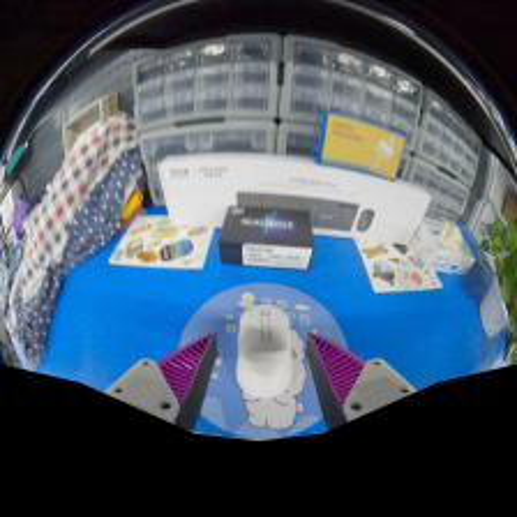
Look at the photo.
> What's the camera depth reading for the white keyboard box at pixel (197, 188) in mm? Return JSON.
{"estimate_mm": 329}
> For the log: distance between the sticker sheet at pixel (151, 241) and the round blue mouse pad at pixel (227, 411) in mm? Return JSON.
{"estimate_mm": 332}
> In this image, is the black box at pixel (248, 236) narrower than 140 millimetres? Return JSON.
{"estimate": true}
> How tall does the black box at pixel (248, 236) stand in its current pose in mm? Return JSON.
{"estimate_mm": 54}
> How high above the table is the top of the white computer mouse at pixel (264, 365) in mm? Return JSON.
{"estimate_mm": 49}
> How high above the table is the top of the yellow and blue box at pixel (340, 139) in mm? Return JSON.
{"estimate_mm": 226}
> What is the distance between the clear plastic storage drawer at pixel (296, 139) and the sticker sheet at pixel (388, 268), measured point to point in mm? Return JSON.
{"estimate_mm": 293}
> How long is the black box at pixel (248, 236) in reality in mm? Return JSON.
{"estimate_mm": 140}
